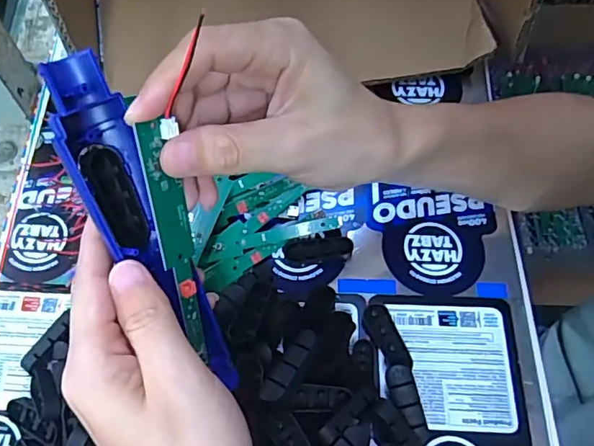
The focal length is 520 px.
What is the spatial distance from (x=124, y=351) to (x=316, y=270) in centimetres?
18.2

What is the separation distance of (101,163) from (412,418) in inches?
9.13

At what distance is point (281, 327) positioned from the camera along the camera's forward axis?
1.130ft

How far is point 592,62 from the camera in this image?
1.01 metres

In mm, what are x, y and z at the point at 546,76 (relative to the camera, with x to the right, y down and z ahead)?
(472, -279, 1020)

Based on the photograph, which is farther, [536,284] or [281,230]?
[536,284]

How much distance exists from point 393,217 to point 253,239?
4.12 inches

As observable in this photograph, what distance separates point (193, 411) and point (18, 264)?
0.24 m

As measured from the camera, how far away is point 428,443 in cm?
32.4

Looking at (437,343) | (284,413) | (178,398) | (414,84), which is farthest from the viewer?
(414,84)

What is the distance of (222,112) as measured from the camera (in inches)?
10.18

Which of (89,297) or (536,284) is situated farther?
(536,284)

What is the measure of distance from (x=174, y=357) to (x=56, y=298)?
19.9 cm

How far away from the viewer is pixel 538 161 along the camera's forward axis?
350mm

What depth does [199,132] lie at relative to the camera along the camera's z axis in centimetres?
22.5

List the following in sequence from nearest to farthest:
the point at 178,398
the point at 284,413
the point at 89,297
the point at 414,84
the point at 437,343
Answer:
the point at 178,398
the point at 89,297
the point at 284,413
the point at 437,343
the point at 414,84

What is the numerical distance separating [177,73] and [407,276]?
22.6 centimetres

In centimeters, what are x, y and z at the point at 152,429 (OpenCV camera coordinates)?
(-5.4, 7.6, 18.9)

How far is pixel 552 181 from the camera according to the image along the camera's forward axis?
0.36 metres

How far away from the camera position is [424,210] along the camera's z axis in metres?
0.39

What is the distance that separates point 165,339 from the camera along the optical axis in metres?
0.20

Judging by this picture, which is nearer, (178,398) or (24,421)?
(178,398)

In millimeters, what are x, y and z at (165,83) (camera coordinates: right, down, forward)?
(-54, -57, 209)
